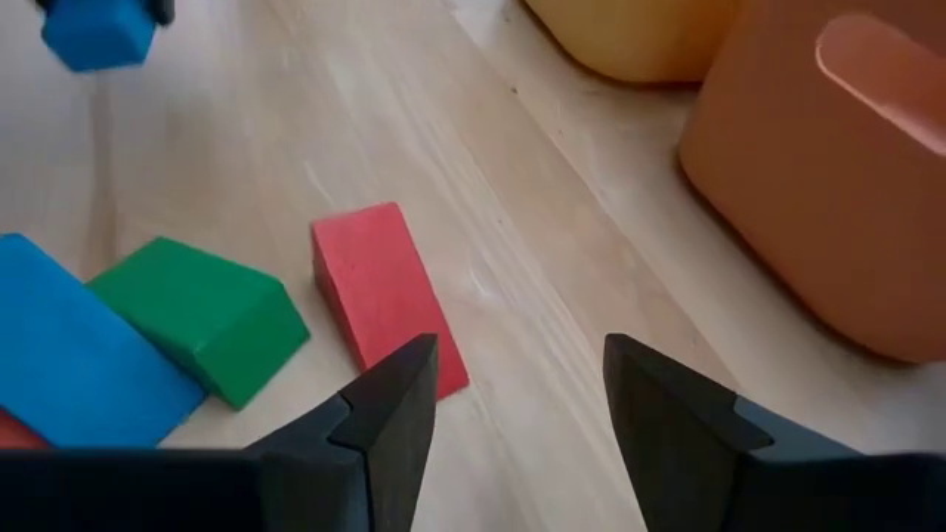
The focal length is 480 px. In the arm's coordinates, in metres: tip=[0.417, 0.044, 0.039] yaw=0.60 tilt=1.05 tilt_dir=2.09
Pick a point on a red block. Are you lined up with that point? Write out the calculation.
Red block: at (373, 278)
Where the gripper would land, going straight down: (490, 427)
Error right in the image ≈ -0.039 m
Error up in the image ≈ 0.037 m
Image right, in the arm's axes = (cos(yaw), sin(yaw)) = (cos(0.60), sin(0.60)) = (0.825, 0.565)
Image up, in the arm's axes = (-sin(yaw), cos(yaw)) = (-0.565, 0.825)
Move = error right · image right + error up · image up = -0.039 · (0.825, 0.565) + 0.037 · (-0.565, 0.825) = (-0.053, 0.008) m
Goal = tip + move = (0.417, 0.044) + (-0.053, 0.008) = (0.364, 0.052) m
Length of the move = √((-0.053)² + 0.008²) = 0.054 m
Lined up (within 0.02 m)? 0.054 ≥ 0.02, so no
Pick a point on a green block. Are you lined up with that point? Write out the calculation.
Green block: at (212, 309)
Where the gripper would land, going straight down: (490, 427)
Error right in the image ≈ -0.079 m
Error up in the image ≈ 0.018 m
Image right, in the arm's axes = (cos(yaw), sin(yaw)) = (cos(0.60), sin(0.60)) = (0.825, 0.565)
Image up, in the arm's axes = (-sin(yaw), cos(yaw)) = (-0.565, 0.825)
Move = error right · image right + error up · image up = -0.079 · (0.825, 0.565) + 0.018 · (-0.565, 0.825) = (-0.075, -0.030) m
Goal = tip + move = (0.417, 0.044) + (-0.075, -0.030) = (0.342, 0.014) m
Length of the move = √((-0.075)² + (-0.030)²) = 0.081 m
Lined up (within 0.02 m)? 0.081 ≥ 0.02, so no
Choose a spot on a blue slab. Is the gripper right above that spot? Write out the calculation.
Blue slab: at (93, 389)
Where the gripper would land, going straight down: (490, 427)
Error right in the image ≈ -0.104 m
Error up in the image ≈ -0.003 m
Image right, in the arm's axes = (cos(yaw), sin(yaw)) = (cos(0.60), sin(0.60)) = (0.825, 0.565)
Image up, in the arm's axes = (-sin(yaw), cos(yaw)) = (-0.565, 0.825)
Move = error right · image right + error up · image up = -0.104 · (0.825, 0.565) + (-0.003) · (-0.565, 0.825) = (-0.084, -0.061) m
Goal = tip + move = (0.417, 0.044) + (-0.084, -0.061) = (0.333, -0.017) m
Length of the move = √((-0.084)² + (-0.061)²) = 0.104 m
Lined up (within 0.02 m)? 0.104 ≥ 0.02, so no
